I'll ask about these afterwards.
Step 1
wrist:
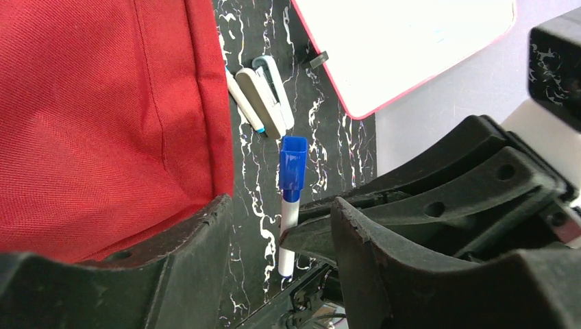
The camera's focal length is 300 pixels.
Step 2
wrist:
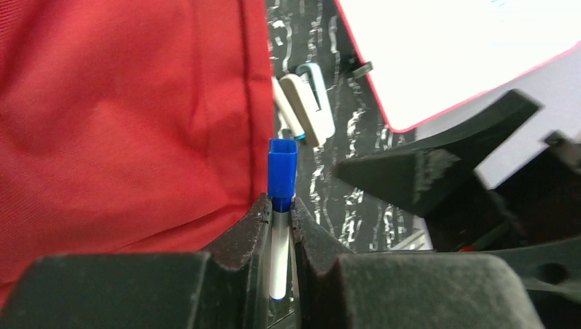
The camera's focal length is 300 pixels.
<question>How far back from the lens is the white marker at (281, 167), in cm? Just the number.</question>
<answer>12.5</answer>
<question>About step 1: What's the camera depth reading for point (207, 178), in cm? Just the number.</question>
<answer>26.8</answer>
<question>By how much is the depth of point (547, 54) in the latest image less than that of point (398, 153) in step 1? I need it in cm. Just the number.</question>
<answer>25.3</answer>
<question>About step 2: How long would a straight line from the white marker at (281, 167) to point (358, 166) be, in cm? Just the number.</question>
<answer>8.7</answer>
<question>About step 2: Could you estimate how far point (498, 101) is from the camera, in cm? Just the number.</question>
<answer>18.0</answer>
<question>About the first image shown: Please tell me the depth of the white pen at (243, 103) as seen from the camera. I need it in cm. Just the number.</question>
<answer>37.3</answer>
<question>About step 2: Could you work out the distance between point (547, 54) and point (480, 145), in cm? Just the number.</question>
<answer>40.6</answer>
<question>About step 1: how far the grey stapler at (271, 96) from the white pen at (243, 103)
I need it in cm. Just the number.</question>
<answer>3.9</answer>
